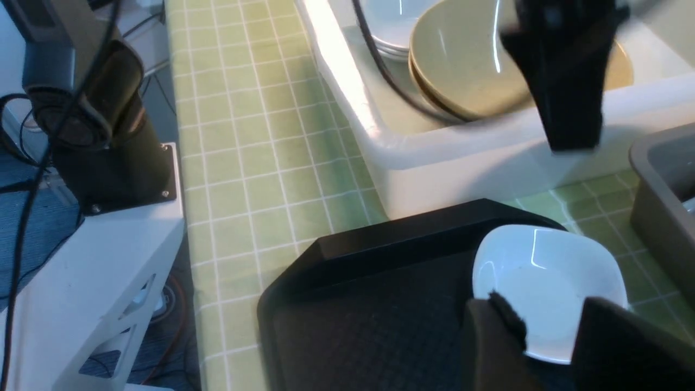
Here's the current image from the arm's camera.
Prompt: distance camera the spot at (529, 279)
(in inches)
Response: 18

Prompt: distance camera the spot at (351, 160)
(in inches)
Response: 23

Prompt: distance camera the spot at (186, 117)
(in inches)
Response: 25

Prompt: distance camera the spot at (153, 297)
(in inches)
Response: 23

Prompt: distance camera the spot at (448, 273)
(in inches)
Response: 19

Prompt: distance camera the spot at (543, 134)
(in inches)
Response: 16

